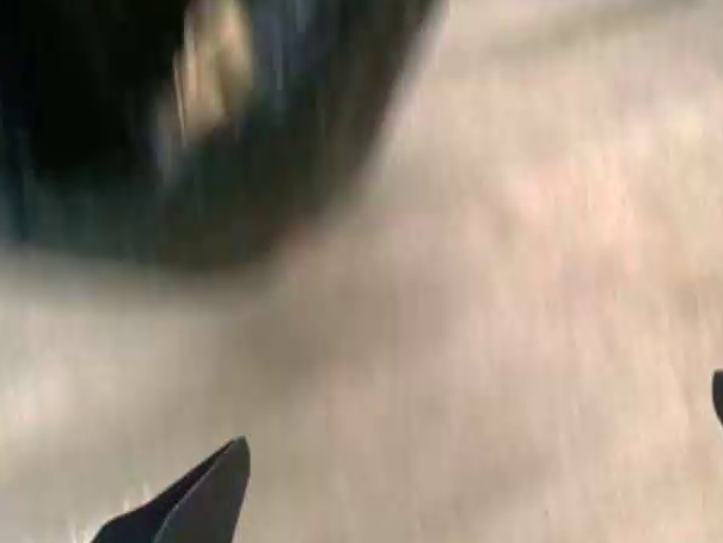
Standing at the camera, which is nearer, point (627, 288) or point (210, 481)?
point (210, 481)

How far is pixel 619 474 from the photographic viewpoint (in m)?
0.374

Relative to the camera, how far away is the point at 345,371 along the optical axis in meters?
0.448

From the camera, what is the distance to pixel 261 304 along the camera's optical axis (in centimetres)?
49.5

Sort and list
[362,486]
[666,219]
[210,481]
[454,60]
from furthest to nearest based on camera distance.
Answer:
1. [454,60]
2. [666,219]
3. [362,486]
4. [210,481]

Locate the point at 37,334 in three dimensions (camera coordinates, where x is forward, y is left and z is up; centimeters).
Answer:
(49.5, 25.1, -3.8)

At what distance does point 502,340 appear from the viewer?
0.450 m

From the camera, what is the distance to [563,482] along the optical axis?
1.232ft

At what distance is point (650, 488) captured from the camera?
0.365 m

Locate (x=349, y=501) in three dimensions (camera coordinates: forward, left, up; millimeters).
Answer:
(385, 7, -114)

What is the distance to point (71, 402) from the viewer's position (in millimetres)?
453

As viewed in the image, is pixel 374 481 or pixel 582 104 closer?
pixel 374 481

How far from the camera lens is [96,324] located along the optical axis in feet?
1.623

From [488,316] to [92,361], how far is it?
306 millimetres

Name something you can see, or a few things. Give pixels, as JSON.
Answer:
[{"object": "bin", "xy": [108, 139]}]

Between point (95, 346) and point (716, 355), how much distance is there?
48.4cm

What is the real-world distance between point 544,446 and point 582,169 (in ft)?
0.835

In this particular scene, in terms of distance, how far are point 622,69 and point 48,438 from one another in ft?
2.049
